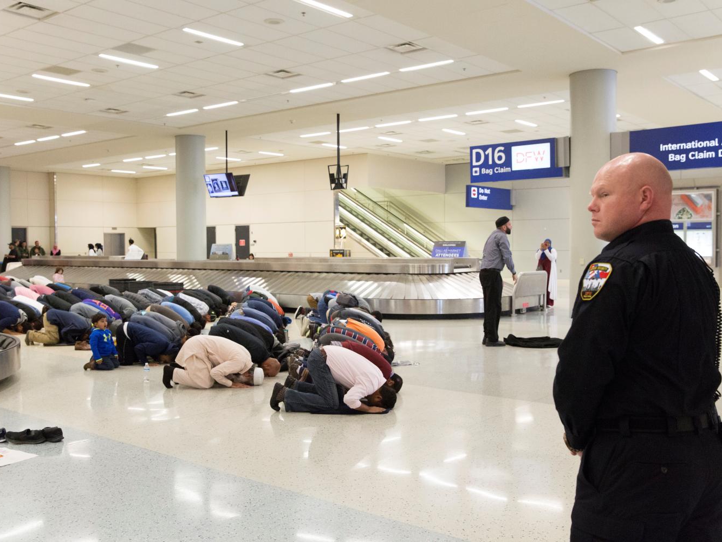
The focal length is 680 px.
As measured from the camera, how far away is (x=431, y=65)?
44.8 feet

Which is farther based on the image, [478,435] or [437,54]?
[437,54]

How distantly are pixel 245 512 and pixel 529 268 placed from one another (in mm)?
26753

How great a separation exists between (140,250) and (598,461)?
2457 cm

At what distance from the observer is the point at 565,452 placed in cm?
507

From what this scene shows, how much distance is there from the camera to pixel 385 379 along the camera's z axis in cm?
671

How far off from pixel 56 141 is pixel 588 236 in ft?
61.8

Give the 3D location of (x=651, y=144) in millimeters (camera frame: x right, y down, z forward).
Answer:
(5486, -2385, 12791)

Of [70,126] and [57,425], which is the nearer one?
[57,425]

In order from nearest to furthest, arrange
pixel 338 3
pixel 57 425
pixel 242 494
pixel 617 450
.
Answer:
1. pixel 617 450
2. pixel 242 494
3. pixel 57 425
4. pixel 338 3

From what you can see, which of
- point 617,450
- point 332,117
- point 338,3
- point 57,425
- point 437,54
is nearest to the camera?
point 617,450

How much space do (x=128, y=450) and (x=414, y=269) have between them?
442 inches

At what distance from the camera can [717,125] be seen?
12.2 metres

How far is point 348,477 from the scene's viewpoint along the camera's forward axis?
4606 millimetres

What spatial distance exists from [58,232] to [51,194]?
6.28ft

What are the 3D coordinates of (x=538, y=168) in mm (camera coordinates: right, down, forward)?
(3788, -2183, 14521)

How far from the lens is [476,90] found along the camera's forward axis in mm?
15927

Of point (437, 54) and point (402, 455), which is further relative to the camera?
point (437, 54)

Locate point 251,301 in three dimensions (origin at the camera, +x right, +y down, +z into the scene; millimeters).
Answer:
(-1835, 511, 11372)

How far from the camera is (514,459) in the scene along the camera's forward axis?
4.93 metres

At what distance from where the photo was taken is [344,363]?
21.0ft

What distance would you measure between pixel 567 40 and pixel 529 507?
9.69 m

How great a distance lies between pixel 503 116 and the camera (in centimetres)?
2003
